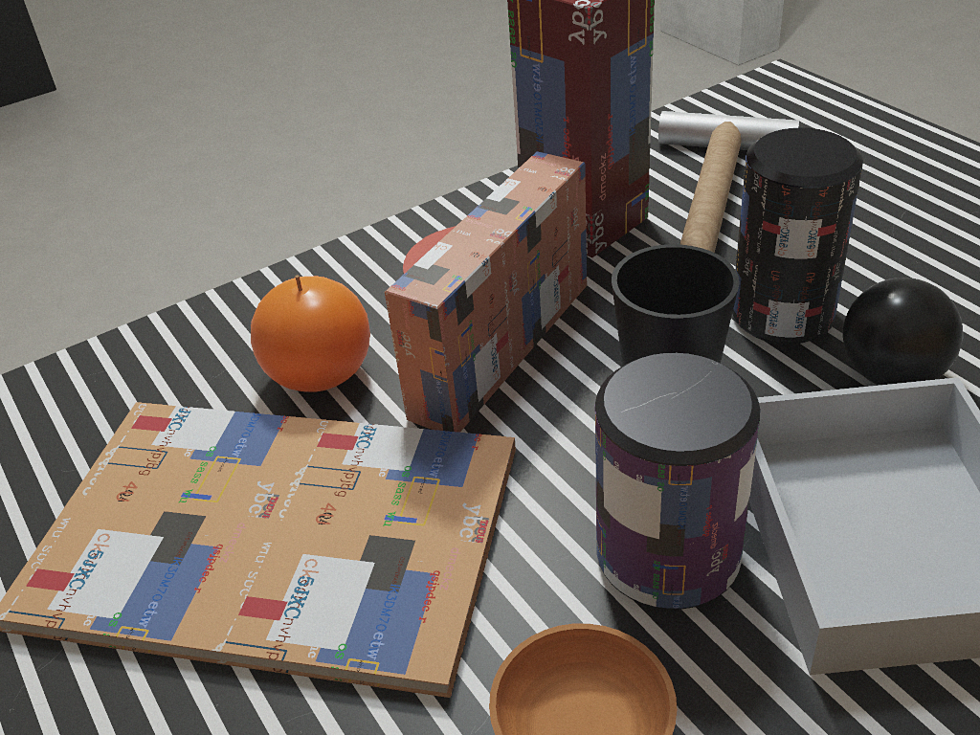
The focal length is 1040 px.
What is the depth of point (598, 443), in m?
0.476
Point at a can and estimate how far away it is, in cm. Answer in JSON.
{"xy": [674, 478], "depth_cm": 44.9}
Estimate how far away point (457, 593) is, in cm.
51.7
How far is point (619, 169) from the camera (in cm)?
72.9
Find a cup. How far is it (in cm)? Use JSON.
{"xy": [673, 293], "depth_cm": 60.1}
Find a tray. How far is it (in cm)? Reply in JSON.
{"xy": [874, 522], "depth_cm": 54.3}
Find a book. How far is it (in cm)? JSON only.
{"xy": [273, 546], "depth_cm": 55.0}
